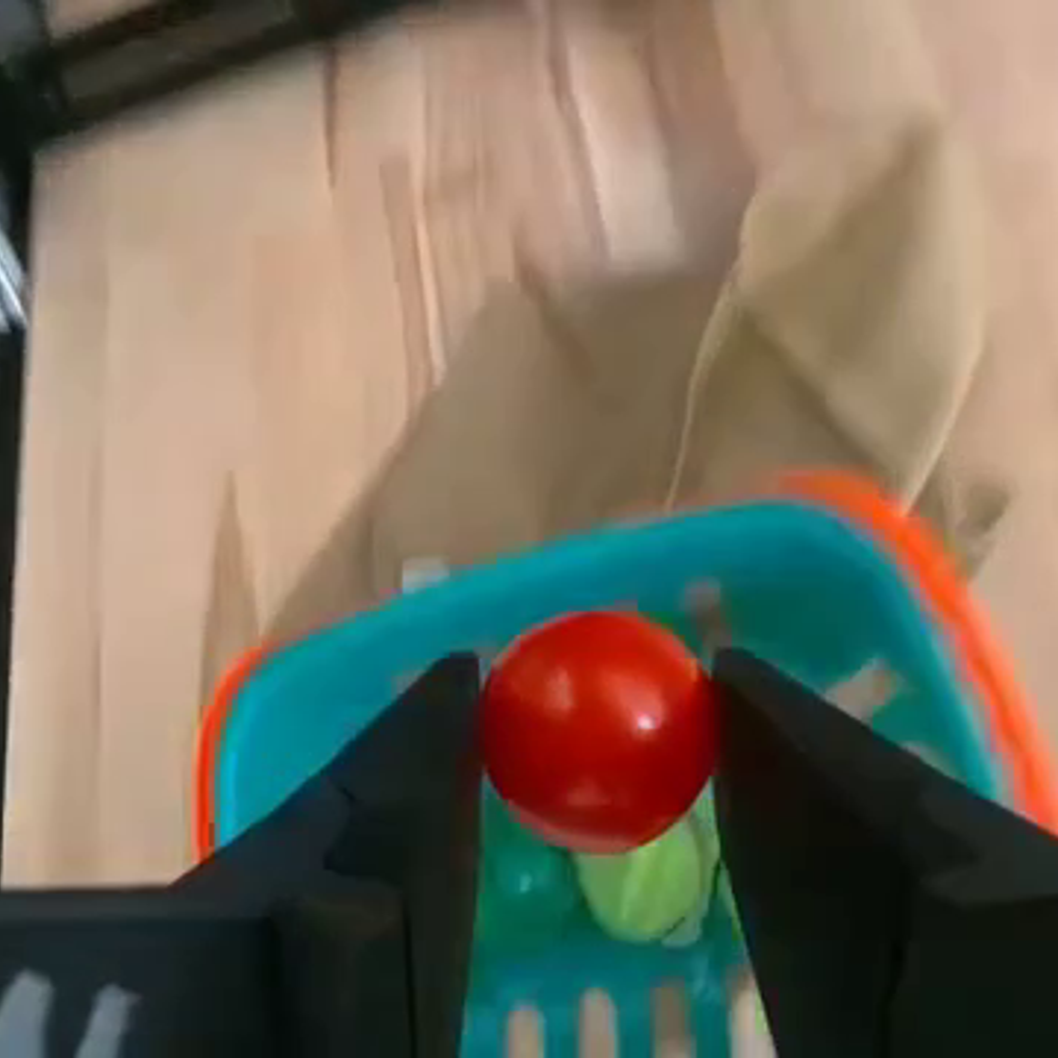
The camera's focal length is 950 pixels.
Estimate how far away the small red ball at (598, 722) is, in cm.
9.6
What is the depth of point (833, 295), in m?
0.343
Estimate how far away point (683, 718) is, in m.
0.094
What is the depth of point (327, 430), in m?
0.434
